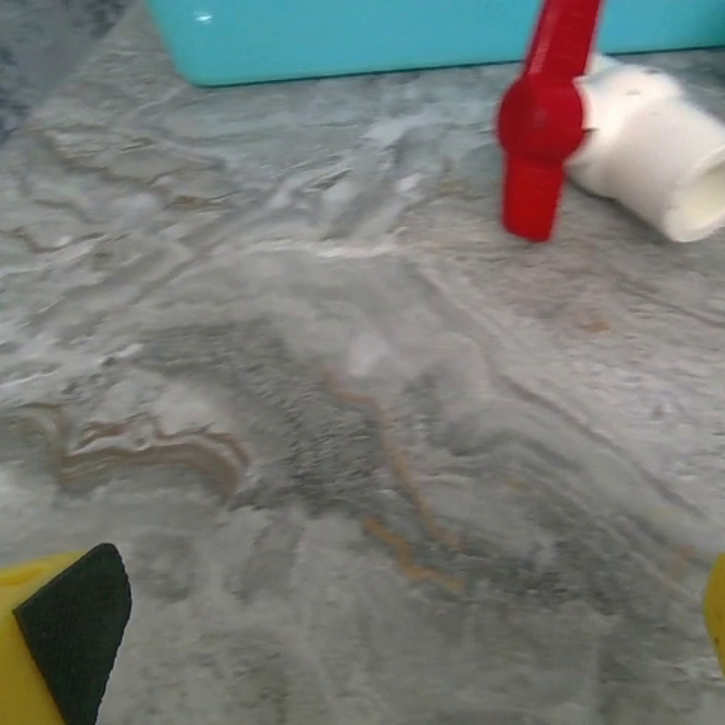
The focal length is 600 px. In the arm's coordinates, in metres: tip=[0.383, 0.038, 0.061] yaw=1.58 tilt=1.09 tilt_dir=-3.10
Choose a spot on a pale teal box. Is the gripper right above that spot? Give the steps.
Pale teal box: at (222, 41)
Where the gripper would land: (421, 646)
Offset right in the image ≈ -0.076 m
Offset up in the image ≈ 0.219 m
Image right, in the arm's axes = (cos(yaw), sin(yaw)) = (cos(1.58), sin(1.58)) = (-0.009, 1.000)
Image up, in the arm's axes = (-sin(yaw), cos(yaw)) = (-1.000, -0.009)
Move = offset right × image right + offset up × image up = -0.076 × (-0.009, 1.000) + 0.219 × (-1.000, -0.009) = (-0.218, -0.078) m
Goal = tip + move = (0.383, 0.038) + (-0.218, -0.078) = (0.165, -0.040) m
Distance to move = √((-0.218)² + (-0.078)²) = 0.232 m
Lined up (within 0.02 m)? 0.232 ≥ 0.02, so no
